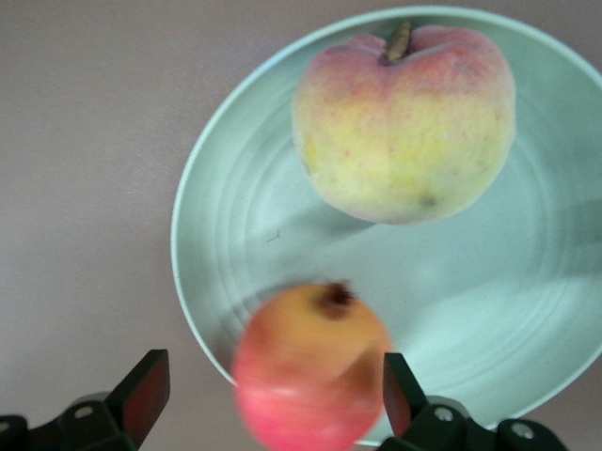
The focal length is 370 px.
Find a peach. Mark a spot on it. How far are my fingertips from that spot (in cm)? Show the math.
Where the fingertips would meet: at (279, 359), depth ≈ 16.4 cm
Peach: at (404, 121), depth ≈ 11.7 cm
Ahead = object depth − fingertip depth = 11.7 − 16.4 = -4.7 cm
Right of the fingertips ≈ 4.3 cm
Down from the fingertips ≈ -9.4 cm
Straight-line distance = √(ahead² + right² + down²) = √((-4.7)² + 4.3² + (-9.4)²) = 11.4 cm
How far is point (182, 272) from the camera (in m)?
0.19
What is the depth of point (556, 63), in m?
0.15
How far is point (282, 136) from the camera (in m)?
0.18
